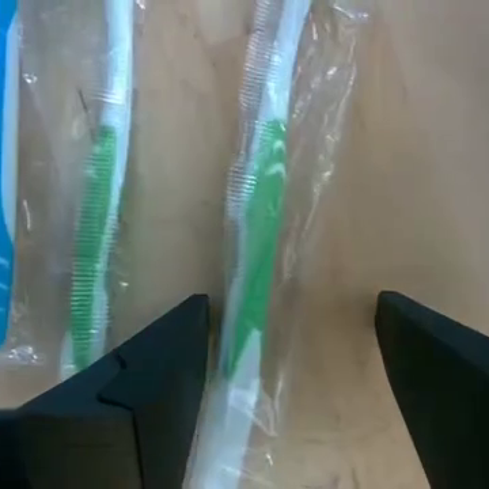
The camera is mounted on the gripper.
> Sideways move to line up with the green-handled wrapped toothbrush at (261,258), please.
Left by 0.4in.
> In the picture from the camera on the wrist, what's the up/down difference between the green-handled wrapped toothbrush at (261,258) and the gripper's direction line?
Up by 0.6in.
